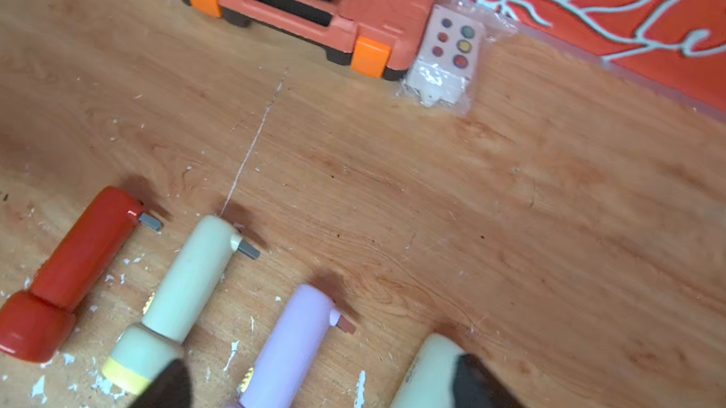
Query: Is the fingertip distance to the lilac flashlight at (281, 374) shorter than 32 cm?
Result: yes
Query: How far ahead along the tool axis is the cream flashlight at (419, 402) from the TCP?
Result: It's 9.4 cm.
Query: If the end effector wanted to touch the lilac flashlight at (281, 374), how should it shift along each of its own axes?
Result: It's 2.9 cm left, 14.0 cm down and 10.1 cm forward.
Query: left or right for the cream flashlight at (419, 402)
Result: From what I can see, right.
